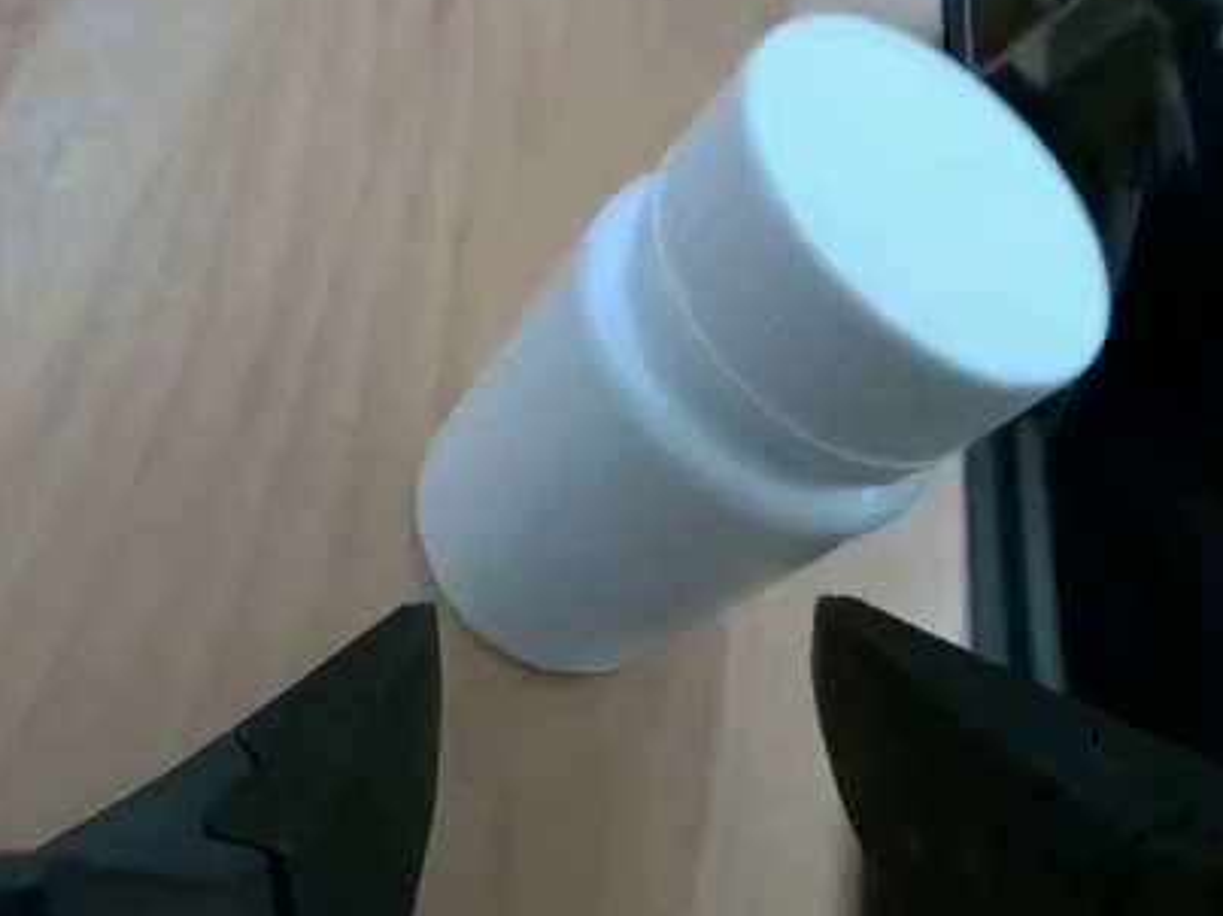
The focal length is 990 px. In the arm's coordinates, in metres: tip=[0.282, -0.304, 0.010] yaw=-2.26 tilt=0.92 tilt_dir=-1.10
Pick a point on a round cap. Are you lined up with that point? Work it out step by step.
Round cap: pixel (875, 235)
Spot straight below the gripper: (621, 630)
Gap right in the image ≈ -0.009 m (measured in the arm's xy plane; from this camera angle, the point appears right of the landing spot)
Gap up in the image ≈ 0.014 m
Image right, in the arm's axes = (cos(yaw), sin(yaw)) = (cos(-2.26), sin(-2.26)) = (-0.636, -0.772)
Image up, in the arm's axes = (-sin(yaw), cos(yaw)) = (0.772, -0.636)
Move = gap right * image right + gap up * image up = -0.009 * (-0.636, -0.772) + 0.014 * (0.772, -0.636) = (0.017, -0.002) m
Target = tip + move = (0.282, -0.304) + (0.017, -0.002) = (0.299, -0.306) m
Distance to move = sqrt(0.017^2 + (-0.002)^2) = 0.017 m
Lined up (within 0.02 m)? 0.017 < 0.02, so yes
